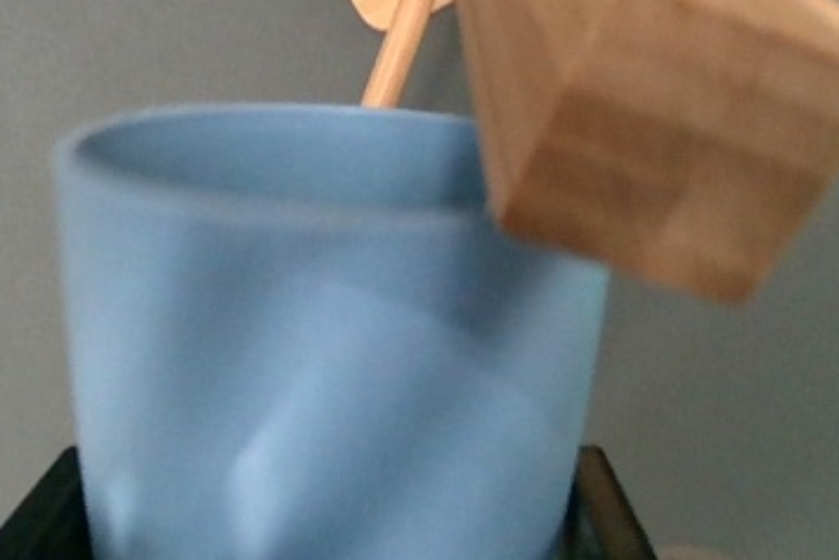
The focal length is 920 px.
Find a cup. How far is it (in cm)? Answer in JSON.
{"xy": [329, 376], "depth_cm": 10.7}
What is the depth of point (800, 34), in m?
0.072
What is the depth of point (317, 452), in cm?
11.0
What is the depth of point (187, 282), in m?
0.107
